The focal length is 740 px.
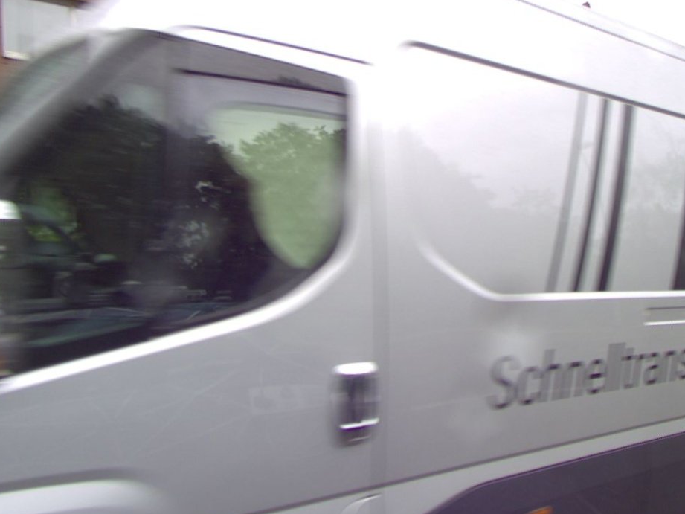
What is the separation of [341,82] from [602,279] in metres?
1.32

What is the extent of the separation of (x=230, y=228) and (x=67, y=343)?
0.47m

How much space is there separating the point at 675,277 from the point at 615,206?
19.5 inches

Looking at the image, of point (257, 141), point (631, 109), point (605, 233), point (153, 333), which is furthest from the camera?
point (631, 109)

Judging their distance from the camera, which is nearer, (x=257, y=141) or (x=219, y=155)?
(x=219, y=155)

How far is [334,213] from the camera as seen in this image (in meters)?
2.13

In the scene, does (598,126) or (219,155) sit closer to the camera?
(219,155)

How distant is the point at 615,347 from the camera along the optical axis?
111 inches

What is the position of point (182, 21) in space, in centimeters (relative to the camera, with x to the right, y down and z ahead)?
(-38, -54, 185)

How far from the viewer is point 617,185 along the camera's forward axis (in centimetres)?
289

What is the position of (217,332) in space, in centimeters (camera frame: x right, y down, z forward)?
(-30, 18, 181)

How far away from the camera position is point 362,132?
7.09ft

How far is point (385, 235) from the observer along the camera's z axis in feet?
7.19

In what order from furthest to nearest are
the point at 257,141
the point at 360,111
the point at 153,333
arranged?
the point at 360,111
the point at 257,141
the point at 153,333

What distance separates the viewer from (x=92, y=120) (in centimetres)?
168

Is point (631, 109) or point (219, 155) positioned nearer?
point (219, 155)

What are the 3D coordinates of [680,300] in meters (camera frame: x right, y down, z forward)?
(1.47, 0.18, 3.09)

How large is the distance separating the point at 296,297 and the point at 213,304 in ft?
0.75

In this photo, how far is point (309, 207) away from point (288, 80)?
0.34 m

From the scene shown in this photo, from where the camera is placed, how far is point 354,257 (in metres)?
2.11

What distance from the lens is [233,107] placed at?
1919 millimetres

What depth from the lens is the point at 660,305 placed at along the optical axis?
3.01 meters

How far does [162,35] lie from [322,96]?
51 centimetres
